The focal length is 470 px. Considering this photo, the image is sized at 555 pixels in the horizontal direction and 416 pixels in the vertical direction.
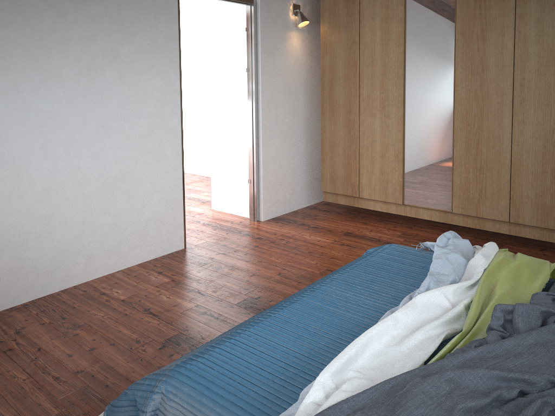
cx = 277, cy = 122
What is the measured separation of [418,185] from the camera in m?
4.11

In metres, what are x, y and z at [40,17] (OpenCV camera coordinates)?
(-1.44, -0.63, 2.86)

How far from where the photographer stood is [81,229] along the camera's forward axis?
312 centimetres

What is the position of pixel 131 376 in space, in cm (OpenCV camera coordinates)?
(-66, 114, 213)

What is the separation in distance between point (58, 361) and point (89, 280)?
3.14ft

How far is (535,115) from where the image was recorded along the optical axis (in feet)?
11.4

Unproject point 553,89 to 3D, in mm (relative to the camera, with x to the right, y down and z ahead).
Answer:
(1975, -238, 3389)

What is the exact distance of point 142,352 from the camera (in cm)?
232

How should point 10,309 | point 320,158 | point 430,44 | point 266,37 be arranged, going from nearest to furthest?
point 10,309 → point 430,44 → point 266,37 → point 320,158

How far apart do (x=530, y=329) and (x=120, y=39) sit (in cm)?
287

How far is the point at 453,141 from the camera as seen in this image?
12.7 feet

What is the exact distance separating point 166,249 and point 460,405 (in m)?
2.77

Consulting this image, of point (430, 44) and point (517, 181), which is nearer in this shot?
point (517, 181)

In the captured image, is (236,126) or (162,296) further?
(236,126)

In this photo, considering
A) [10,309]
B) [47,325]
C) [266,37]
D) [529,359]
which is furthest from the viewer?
[266,37]

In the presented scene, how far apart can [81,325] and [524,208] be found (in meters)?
3.13

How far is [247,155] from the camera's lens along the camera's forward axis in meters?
4.59

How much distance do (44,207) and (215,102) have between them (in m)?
2.19

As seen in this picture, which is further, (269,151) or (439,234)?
(269,151)

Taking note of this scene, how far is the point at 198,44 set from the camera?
6711 millimetres

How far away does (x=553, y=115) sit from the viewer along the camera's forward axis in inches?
134

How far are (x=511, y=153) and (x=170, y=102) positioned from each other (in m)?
2.63

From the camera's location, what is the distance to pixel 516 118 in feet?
11.7
